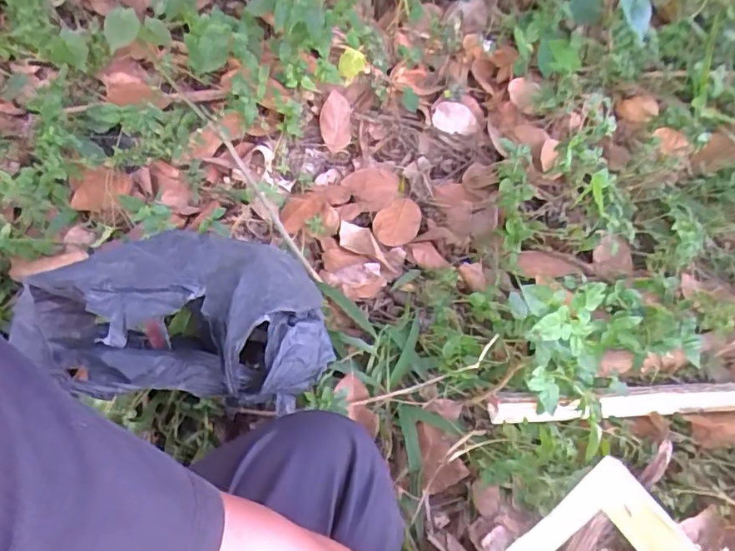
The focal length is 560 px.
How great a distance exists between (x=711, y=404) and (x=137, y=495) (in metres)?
0.650

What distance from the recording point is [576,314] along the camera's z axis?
508 mm

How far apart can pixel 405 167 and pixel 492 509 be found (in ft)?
1.777

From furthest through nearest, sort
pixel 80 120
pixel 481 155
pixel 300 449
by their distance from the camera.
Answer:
pixel 481 155 > pixel 80 120 > pixel 300 449

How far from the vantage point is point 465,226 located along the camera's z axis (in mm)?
815

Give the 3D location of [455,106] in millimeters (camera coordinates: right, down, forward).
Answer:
(152, -293, 962)

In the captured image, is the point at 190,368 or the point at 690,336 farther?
the point at 690,336

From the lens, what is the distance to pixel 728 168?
35.41 inches

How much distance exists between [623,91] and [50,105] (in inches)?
39.21

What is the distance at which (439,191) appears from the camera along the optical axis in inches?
35.54

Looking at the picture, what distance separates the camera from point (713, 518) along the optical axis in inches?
21.99

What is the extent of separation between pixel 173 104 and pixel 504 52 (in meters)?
0.634

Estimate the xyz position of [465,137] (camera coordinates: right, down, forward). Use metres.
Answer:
(0.171, -0.240, 0.969)

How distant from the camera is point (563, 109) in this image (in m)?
0.962

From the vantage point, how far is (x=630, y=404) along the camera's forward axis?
65.4 cm

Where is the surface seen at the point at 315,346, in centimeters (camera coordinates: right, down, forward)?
(-4.9, 6.7, 52.6)

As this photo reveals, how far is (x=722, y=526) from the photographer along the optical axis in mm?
554

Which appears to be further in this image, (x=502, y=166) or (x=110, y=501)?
(x=502, y=166)

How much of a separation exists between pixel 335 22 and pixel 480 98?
12.48 inches

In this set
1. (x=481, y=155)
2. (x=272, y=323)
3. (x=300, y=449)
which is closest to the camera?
(x=300, y=449)

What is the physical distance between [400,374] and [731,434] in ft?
1.208

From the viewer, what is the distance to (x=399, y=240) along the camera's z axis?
83.3cm

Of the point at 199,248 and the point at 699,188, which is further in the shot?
the point at 699,188
